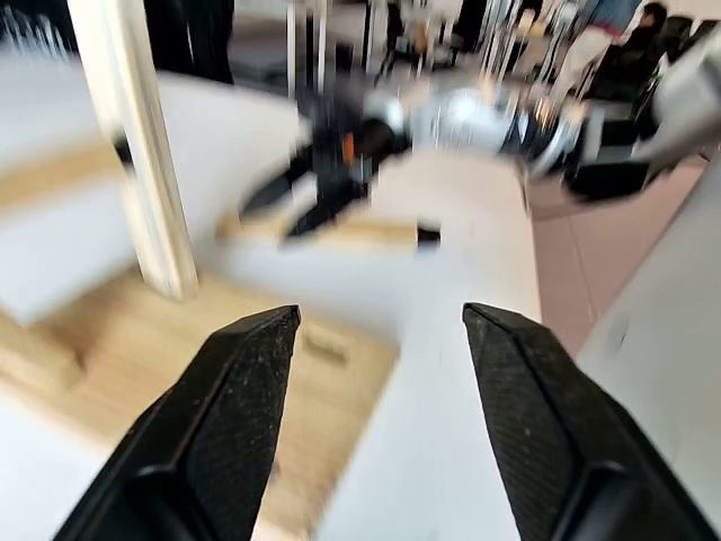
the point at (464,129) range from camera = 0.304 metres.
the point at (317,160) camera range = 0.277 metres.
the point at (655,166) distance to camera = 0.304 metres.
